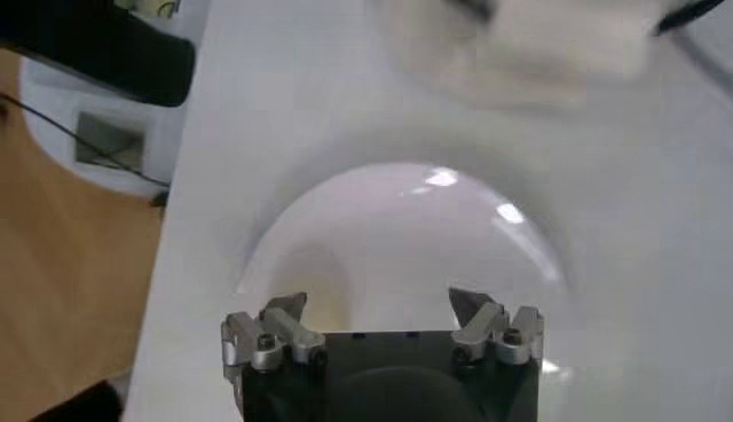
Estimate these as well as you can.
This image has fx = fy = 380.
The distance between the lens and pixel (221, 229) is 37.5cm.
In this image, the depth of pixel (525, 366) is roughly 14.6cm.
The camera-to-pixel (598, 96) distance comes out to 38.5cm.
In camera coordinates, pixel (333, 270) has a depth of 36.6cm.
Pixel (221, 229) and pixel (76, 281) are 110.1cm apart.
